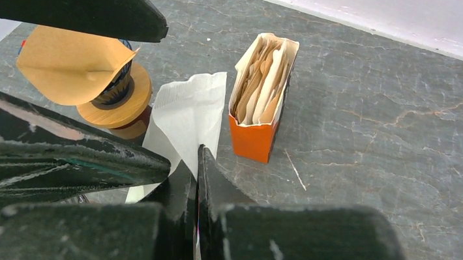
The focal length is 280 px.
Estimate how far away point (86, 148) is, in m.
0.072
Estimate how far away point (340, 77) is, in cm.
48.5
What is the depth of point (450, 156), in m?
0.398
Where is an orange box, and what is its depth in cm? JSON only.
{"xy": [252, 136], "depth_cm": 35.5}
